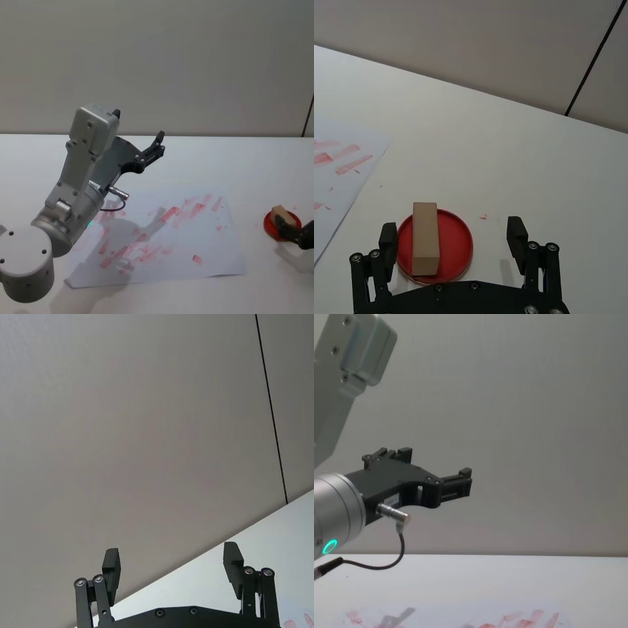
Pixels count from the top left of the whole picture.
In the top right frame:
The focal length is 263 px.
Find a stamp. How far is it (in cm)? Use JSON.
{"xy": [424, 236], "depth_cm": 19.7}
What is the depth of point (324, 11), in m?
0.436
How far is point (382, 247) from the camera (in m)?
0.156
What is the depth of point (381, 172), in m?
0.283
